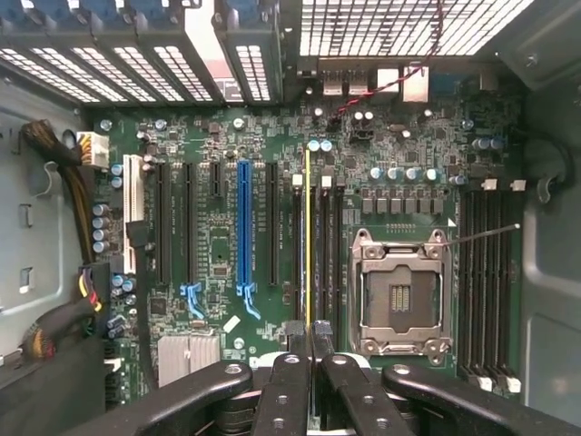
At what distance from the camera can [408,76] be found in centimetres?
23.4

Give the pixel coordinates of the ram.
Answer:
(309,227)

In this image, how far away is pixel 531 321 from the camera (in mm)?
258

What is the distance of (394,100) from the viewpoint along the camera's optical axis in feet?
0.822

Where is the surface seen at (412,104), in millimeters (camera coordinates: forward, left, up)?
(241, -83, 80)

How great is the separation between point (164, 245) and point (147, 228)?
0.017 m

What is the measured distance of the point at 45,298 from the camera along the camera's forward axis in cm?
22.9

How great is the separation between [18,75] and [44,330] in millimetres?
146

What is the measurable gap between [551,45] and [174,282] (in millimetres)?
275

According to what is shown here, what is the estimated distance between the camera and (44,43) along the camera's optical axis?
0.548 ft

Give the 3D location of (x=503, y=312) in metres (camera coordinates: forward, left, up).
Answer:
(0.264, -0.159, -0.067)

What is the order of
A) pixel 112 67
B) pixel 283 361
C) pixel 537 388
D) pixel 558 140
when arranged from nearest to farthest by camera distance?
pixel 283 361
pixel 112 67
pixel 558 140
pixel 537 388

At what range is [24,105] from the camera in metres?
0.210

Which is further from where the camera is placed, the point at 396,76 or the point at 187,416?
the point at 396,76

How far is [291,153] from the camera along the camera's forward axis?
26.7 cm

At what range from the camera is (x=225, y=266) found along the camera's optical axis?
10.63 inches

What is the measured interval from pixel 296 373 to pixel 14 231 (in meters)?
0.194

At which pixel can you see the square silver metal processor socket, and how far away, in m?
(399, 294), 0.265 m

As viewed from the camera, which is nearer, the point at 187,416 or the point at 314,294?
the point at 187,416
